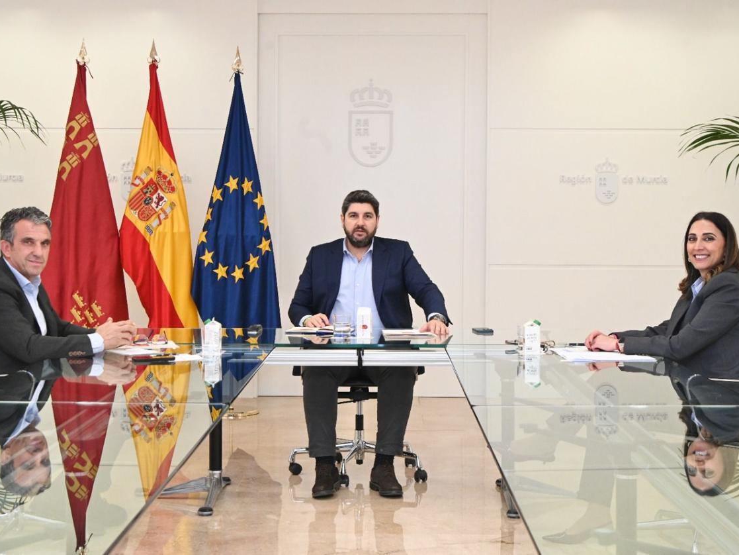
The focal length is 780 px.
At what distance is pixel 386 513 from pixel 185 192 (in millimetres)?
3473

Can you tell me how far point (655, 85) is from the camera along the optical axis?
240 inches

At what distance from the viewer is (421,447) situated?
15.4 ft

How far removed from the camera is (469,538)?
318 centimetres

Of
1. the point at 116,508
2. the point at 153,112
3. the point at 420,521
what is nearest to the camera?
the point at 116,508

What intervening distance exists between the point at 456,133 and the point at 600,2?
1497 mm

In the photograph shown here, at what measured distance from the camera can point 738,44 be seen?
20.0 feet

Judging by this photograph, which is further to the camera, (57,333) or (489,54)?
(489,54)

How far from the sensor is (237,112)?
5.70m

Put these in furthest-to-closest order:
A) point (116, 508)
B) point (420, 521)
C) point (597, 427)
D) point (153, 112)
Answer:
point (153, 112)
point (420, 521)
point (597, 427)
point (116, 508)

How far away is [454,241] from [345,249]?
199 centimetres

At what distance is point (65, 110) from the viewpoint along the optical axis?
6.07 meters

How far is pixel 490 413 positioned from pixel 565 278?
4.22 meters

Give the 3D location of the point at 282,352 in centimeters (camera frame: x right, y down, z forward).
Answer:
(-37, 32, 336)

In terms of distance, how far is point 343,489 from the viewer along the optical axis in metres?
3.87

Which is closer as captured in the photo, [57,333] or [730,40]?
[57,333]

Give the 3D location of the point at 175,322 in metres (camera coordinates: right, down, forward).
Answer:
(-1.38, 0.32, 5.58)

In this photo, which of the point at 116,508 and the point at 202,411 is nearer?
the point at 116,508

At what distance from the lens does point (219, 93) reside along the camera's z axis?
6.09m

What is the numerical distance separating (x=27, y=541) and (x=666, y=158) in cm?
579

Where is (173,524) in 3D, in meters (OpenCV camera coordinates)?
(-0.84, 1.05, 3.35)

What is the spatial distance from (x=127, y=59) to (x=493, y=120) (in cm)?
288

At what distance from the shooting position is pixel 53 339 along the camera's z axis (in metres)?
2.99
